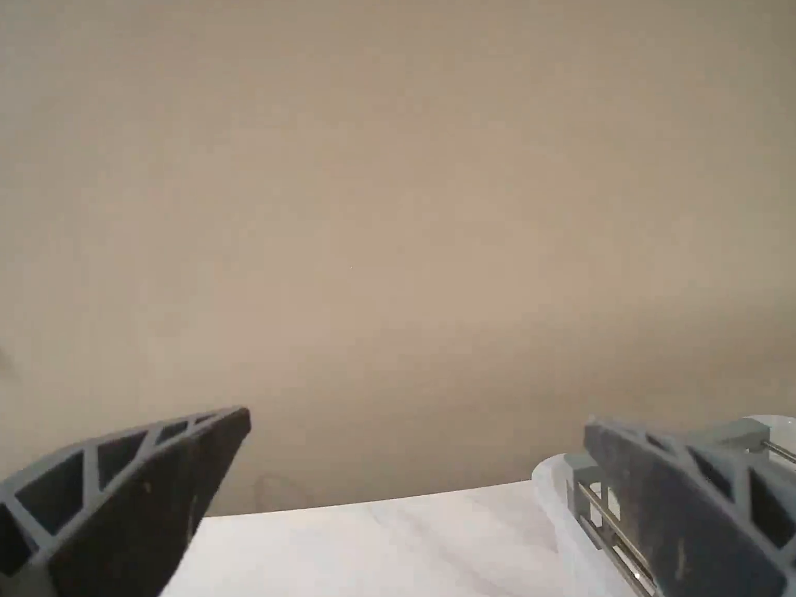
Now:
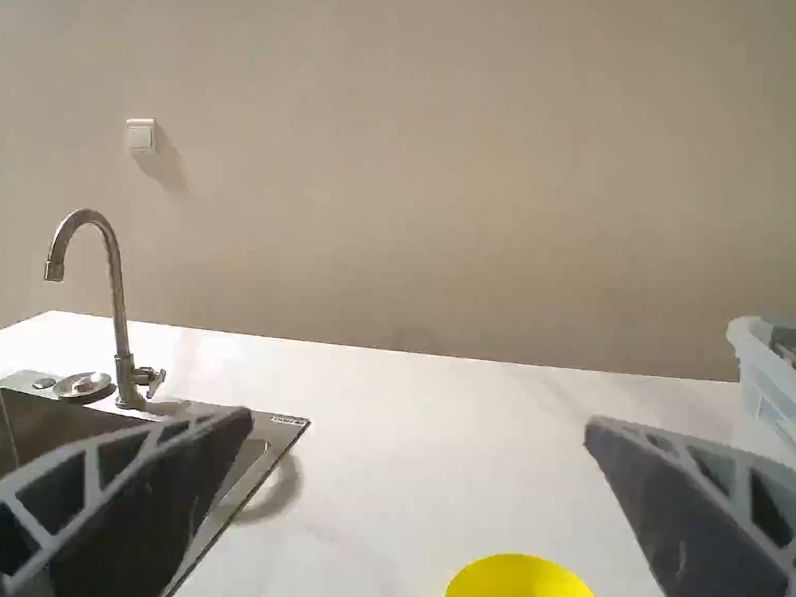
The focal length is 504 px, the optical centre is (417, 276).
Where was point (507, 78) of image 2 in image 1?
[323, 213]
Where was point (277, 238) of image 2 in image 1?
[111, 405]
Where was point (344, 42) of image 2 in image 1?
[154, 196]
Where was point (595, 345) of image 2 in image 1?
[456, 451]
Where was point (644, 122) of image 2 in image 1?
[458, 236]
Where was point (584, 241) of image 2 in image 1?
[425, 355]
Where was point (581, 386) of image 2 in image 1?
[443, 516]
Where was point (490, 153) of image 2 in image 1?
[319, 285]
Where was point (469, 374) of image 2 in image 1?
[326, 527]
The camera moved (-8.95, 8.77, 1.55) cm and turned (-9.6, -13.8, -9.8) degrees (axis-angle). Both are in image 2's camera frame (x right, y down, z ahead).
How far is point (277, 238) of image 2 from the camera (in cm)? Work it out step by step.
Match in image 1: (111, 405)
Lens distortion: too large to triangulate
Depth ~ 118.8 cm
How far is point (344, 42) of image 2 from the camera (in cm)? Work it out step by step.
Match in image 1: (154, 196)
Lens distortion: too large to triangulate
Depth ~ 105.3 cm
